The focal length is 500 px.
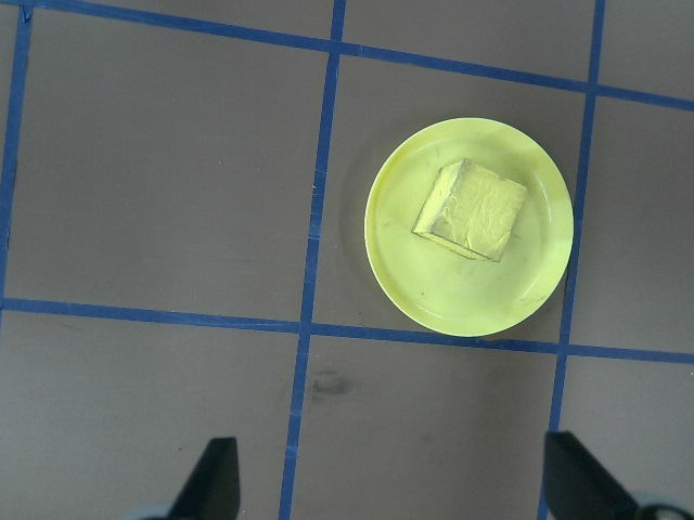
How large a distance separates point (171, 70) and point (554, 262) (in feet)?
1.181

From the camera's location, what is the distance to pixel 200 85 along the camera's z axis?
0.403m

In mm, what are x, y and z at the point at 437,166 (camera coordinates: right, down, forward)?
(74, -80, 431)

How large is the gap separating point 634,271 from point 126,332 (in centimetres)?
45.2

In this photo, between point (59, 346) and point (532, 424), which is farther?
point (532, 424)

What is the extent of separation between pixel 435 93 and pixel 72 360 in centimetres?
37.1

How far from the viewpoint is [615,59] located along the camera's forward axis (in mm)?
453

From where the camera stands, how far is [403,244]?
0.429 meters

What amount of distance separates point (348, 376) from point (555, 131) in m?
0.285

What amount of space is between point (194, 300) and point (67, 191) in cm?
13.0

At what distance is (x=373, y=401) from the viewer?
43.5cm

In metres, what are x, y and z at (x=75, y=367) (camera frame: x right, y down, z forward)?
(-0.220, 0.087, 0.399)

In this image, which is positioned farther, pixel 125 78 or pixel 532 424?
pixel 532 424

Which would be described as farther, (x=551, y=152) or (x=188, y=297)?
(x=551, y=152)

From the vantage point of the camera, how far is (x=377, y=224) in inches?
16.76

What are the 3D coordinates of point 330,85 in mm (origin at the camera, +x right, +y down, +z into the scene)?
(-17, -146, 418)

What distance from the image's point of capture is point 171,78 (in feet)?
1.313

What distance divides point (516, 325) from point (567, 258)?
0.243 ft

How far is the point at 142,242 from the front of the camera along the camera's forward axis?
1.321ft

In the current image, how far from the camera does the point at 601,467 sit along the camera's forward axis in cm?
12.4

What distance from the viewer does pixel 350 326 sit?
0.430m
